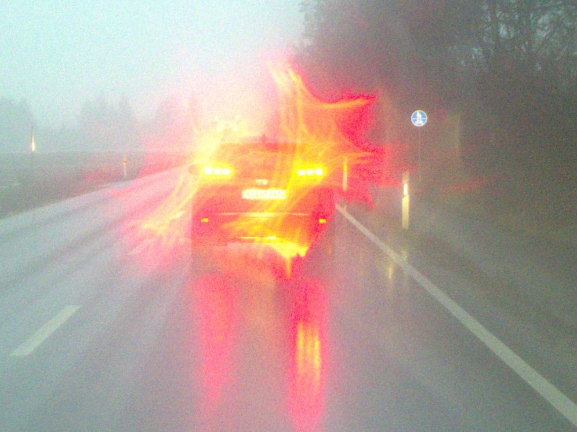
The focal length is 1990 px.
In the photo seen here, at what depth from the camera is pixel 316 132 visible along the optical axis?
909 inches

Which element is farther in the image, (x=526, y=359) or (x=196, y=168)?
(x=196, y=168)

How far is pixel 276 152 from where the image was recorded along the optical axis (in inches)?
911

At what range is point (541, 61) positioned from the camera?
41923 millimetres

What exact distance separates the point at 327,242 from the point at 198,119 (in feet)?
6.76

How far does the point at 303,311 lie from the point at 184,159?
2225 mm

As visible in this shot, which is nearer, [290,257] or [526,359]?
[526,359]

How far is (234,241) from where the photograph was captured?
23031mm

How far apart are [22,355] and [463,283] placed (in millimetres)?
8991

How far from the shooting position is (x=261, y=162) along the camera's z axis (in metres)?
23.0

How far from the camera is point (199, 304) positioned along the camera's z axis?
75.5 ft

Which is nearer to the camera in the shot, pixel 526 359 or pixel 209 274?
pixel 526 359

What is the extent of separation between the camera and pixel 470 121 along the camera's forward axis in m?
76.2

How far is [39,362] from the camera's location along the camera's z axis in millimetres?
14076

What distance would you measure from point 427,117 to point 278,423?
177ft

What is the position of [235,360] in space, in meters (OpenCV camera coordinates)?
(-0.61, 1.66, 22.98)

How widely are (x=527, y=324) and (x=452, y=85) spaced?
59.0 metres

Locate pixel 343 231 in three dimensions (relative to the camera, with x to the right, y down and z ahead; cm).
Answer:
(64, 18, 2309)

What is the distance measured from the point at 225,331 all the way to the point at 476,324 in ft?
21.4

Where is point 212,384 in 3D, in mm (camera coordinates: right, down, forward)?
(-878, 1935, 23066)

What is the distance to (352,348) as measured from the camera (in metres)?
23.0
